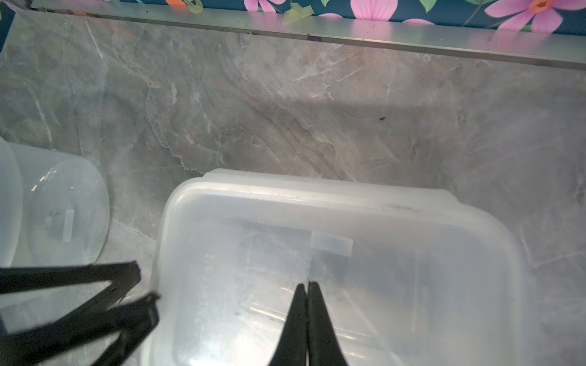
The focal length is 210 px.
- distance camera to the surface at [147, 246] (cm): 21
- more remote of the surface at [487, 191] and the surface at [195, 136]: surface at [195, 136]
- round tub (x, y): [63, 206]
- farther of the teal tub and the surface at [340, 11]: teal tub not visible
